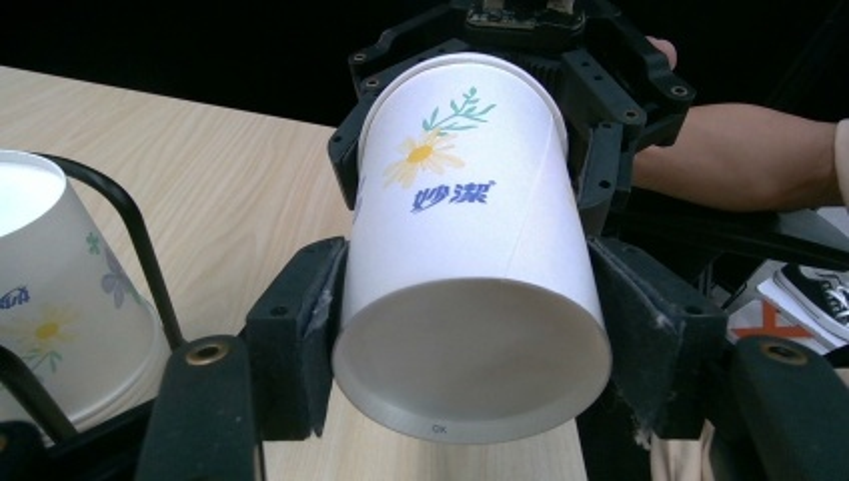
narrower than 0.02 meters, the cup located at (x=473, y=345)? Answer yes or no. no
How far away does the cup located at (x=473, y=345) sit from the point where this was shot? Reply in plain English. Approximately 0.076 meters.
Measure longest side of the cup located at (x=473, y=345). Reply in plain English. Roughly 0.088 meters.
